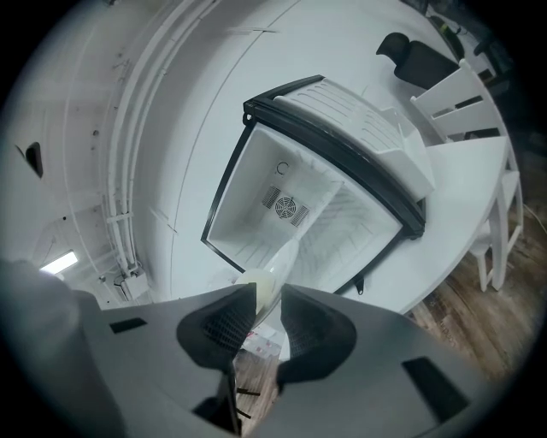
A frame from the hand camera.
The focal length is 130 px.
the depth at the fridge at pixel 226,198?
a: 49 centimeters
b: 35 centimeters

b

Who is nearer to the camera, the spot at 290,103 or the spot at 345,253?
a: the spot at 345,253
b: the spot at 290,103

b

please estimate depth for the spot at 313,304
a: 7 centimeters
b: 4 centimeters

a

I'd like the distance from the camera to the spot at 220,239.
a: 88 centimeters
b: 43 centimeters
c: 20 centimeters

b

